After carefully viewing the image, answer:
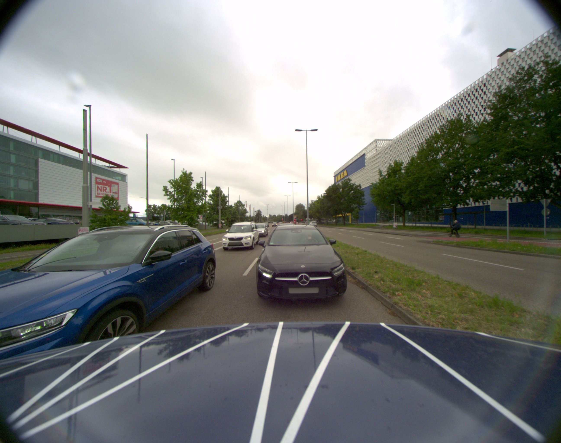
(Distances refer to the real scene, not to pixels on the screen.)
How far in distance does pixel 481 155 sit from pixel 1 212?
9823cm

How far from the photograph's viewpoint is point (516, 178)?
17359mm

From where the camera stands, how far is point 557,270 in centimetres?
672

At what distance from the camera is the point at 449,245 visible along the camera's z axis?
1306cm

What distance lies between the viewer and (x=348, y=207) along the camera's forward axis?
60.0 metres

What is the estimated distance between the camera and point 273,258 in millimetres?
4081

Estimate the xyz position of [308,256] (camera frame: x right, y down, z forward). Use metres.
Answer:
(0.56, 0.69, 4.14)

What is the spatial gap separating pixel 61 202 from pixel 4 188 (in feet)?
44.5

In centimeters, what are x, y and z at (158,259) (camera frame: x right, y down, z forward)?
(-221, 65, 354)

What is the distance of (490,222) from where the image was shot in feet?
119

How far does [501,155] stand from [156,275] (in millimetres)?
28993

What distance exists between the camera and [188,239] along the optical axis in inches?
167

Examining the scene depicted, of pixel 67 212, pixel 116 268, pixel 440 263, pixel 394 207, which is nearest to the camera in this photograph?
pixel 116 268

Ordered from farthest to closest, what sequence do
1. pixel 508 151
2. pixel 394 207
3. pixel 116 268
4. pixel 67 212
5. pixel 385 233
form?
pixel 67 212, pixel 394 207, pixel 385 233, pixel 508 151, pixel 116 268

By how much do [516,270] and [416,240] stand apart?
12.1 meters

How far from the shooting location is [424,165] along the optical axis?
2874 centimetres

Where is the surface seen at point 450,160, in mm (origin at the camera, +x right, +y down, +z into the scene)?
(22083, -8200, 25723)

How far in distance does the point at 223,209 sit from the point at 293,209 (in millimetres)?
18176

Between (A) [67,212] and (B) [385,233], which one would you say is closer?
(B) [385,233]

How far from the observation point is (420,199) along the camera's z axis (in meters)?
34.0

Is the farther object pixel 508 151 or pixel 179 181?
pixel 179 181

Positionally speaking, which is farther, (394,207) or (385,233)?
(394,207)

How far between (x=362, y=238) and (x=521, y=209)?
1324 inches
